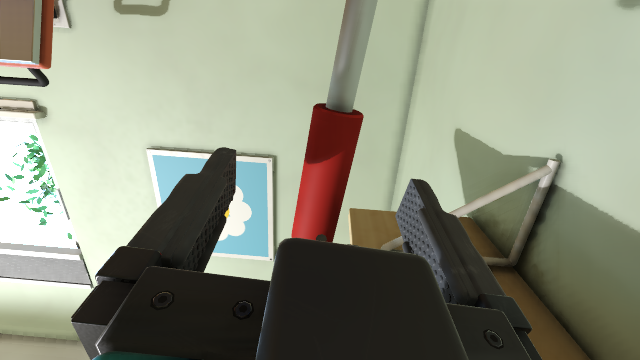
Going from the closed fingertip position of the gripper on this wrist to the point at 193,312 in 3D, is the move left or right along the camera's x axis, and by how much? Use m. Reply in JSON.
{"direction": "left", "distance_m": 0.028}

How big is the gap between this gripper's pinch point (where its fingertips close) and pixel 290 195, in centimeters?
87.2

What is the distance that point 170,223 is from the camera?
0.308ft

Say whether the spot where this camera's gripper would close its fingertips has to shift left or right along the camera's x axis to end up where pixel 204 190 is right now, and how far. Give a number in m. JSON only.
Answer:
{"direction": "left", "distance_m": 0.048}

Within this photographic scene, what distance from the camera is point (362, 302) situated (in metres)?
0.046

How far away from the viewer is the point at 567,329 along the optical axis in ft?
0.877

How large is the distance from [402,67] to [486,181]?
0.529m

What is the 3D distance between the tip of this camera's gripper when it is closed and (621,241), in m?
0.255

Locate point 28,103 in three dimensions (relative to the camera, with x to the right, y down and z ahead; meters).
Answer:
(-0.961, -0.252, 0.923)

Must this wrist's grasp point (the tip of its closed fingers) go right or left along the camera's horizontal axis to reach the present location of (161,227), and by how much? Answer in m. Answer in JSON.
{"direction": "left", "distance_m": 0.053}

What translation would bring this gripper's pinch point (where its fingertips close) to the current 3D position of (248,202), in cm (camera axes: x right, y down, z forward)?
(-26.2, 7.9, 86.6)

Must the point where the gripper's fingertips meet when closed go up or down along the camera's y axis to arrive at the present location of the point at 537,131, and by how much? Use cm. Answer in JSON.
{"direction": "up", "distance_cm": 5.9}

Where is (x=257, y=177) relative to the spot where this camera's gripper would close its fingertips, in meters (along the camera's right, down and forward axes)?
(-0.220, -0.012, 0.824)

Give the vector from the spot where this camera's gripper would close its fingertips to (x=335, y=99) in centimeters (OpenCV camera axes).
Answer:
(0.7, -4.1, -2.5)

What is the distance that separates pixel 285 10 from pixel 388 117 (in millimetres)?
433

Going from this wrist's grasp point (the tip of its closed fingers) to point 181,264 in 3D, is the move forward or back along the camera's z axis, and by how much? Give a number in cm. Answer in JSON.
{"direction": "back", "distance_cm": 7.1}

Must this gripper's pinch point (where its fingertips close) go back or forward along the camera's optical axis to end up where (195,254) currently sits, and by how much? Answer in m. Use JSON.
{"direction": "back", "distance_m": 0.052}

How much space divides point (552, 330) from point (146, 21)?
1097 mm

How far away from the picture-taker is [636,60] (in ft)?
0.735

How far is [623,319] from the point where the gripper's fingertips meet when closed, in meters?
0.267
